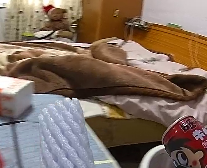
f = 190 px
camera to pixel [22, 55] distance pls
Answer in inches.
41.4 in
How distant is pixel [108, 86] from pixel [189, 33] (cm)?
112.4 cm
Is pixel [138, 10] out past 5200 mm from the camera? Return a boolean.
false
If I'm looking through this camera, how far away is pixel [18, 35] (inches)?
97.0 in
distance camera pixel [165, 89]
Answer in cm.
90.2 cm
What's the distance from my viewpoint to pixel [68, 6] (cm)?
260.8 cm
